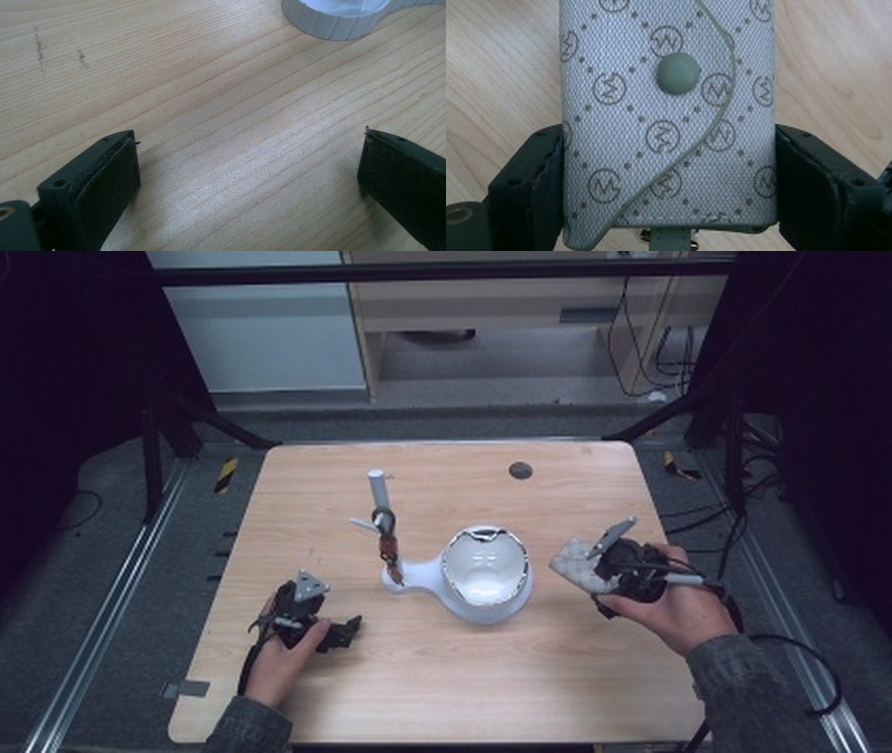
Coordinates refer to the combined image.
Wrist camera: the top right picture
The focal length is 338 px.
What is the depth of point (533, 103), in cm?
18.9
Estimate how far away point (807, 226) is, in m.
0.076
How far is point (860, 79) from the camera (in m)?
0.256
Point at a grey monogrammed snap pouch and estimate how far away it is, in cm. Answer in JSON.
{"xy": [665, 85], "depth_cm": 8.2}
